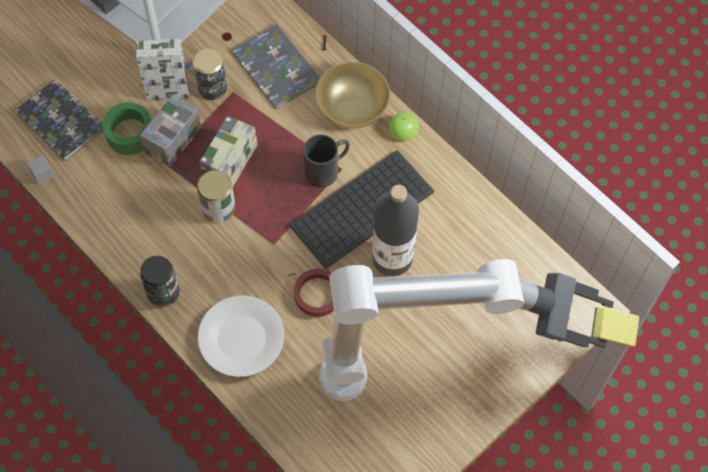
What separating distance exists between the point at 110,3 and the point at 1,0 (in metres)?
0.268

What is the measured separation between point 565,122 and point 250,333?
61.96 inches

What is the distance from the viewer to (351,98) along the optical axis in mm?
2929

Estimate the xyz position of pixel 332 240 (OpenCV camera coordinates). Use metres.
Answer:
(-0.047, 0.009, 2.762)

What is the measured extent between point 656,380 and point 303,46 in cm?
138.0

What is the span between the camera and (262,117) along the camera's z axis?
2.907 m

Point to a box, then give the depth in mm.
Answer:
(170, 130), 2793 mm

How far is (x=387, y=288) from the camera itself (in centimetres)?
225.5

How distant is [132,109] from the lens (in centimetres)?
286.2

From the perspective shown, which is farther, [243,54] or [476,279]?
[243,54]

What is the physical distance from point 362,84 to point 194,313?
659 mm

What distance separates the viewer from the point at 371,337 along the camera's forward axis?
2.688 metres

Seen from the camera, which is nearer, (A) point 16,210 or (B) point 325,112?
(B) point 325,112

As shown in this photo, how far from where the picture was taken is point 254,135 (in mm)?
2820

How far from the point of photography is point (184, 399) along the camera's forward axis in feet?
11.485

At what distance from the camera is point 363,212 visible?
279.1 cm

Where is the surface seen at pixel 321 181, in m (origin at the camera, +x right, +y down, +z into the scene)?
(-0.070, -0.120, 2.805)

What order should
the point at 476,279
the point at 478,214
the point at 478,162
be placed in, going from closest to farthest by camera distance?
the point at 476,279
the point at 478,214
the point at 478,162
